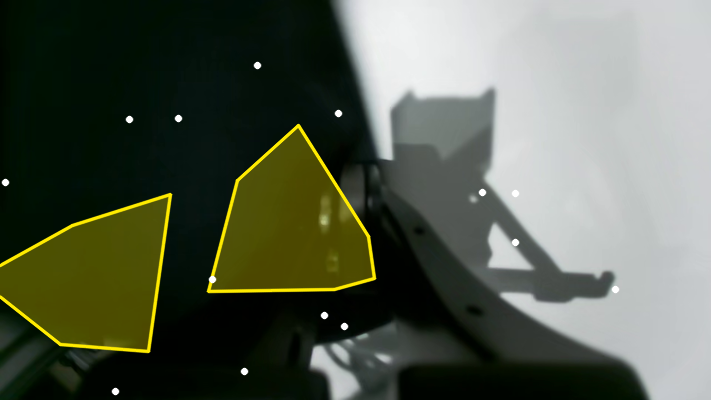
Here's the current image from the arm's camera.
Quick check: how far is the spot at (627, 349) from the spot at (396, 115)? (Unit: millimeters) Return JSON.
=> {"result_mm": 139}
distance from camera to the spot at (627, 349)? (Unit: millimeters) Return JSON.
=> {"result_mm": 128}
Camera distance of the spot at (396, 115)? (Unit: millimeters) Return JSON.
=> {"result_mm": 112}
